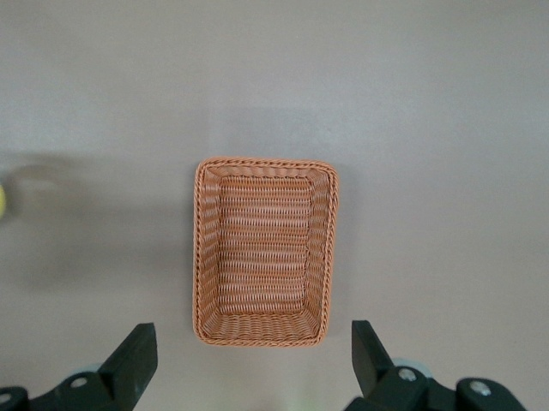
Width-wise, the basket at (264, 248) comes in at 24 cm.
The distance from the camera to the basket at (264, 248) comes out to 64 cm.
